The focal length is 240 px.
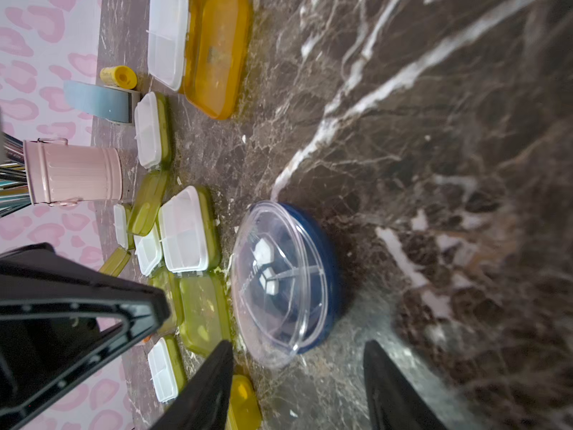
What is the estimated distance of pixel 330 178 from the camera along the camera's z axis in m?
0.12

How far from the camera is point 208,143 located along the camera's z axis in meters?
0.20

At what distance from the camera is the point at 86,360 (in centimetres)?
11.1

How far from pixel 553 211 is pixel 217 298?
0.690ft

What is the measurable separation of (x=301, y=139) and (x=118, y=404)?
0.88 meters

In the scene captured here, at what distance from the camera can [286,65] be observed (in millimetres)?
132

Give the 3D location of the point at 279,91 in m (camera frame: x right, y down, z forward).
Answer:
(-0.004, -0.065, 0.137)

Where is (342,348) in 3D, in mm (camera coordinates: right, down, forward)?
(29, 64, 122)

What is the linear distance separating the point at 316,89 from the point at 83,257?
91.0 cm

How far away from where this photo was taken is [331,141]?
0.377 ft

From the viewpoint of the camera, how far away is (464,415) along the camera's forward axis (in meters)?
0.09

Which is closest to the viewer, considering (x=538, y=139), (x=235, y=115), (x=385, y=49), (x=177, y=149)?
(x=538, y=139)

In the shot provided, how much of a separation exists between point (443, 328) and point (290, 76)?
129mm

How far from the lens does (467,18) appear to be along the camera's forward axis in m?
0.07

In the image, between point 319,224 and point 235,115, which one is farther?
point 235,115

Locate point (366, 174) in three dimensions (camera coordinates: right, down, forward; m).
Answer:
(0.035, -0.016, 0.103)

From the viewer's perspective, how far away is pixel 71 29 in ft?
1.59

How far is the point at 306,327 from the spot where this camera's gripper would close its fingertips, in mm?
24

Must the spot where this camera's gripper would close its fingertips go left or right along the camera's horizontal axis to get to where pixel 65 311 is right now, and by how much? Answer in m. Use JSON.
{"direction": "left", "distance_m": 0.097}

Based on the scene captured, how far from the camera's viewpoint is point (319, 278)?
0.11m

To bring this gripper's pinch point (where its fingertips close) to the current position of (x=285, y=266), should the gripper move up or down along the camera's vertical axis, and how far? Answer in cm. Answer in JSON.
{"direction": "up", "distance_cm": 2.6}

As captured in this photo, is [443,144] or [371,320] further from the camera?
[371,320]

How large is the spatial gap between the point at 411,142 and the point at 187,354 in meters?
0.31

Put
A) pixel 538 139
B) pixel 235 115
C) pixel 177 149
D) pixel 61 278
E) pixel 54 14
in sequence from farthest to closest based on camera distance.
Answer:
pixel 54 14, pixel 177 149, pixel 235 115, pixel 61 278, pixel 538 139

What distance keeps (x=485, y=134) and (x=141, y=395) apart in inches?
26.77

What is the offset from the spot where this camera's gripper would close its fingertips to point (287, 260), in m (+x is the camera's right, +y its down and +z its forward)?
(-0.004, -0.029, 0.030)

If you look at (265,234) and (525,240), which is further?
(265,234)
